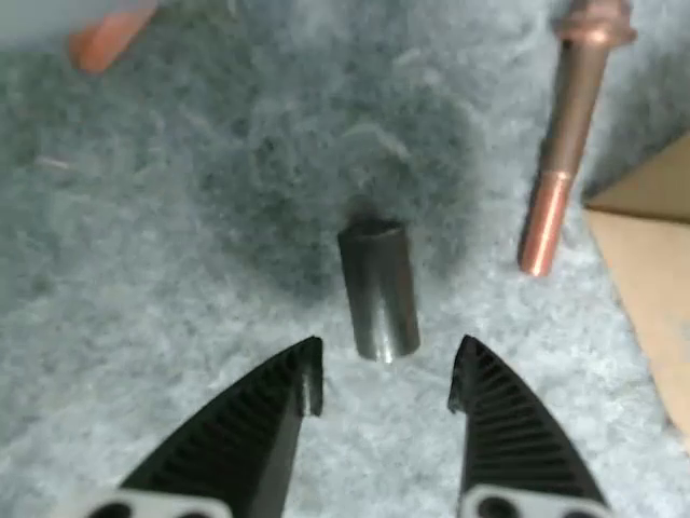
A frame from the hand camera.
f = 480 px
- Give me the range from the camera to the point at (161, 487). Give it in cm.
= 7.6
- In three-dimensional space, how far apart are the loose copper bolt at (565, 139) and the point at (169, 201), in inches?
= 4.1
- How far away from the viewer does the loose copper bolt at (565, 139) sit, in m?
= 0.133
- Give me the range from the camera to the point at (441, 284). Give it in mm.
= 141
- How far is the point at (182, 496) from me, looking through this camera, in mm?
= 75
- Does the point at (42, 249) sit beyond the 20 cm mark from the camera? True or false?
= False
